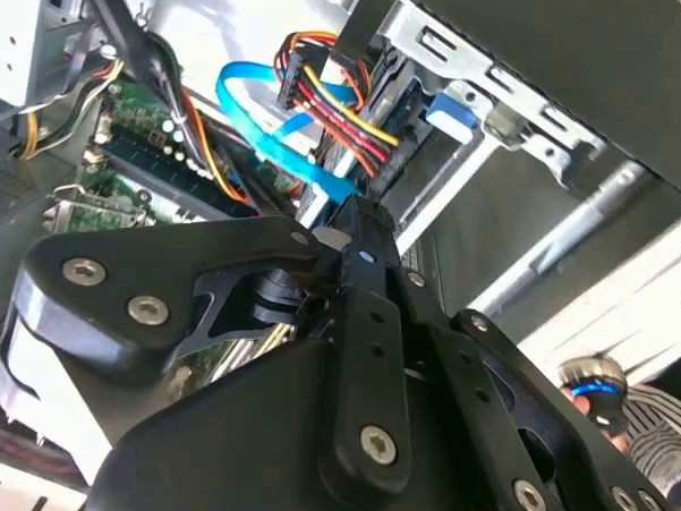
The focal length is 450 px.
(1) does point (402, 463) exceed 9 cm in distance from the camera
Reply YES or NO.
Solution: NO.
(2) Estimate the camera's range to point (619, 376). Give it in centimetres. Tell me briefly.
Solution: Roughly 42.9 cm from the viewpoint.
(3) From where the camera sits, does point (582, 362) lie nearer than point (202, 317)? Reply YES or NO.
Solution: NO.
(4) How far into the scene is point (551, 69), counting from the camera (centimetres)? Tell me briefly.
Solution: Maybe 12.8 cm.
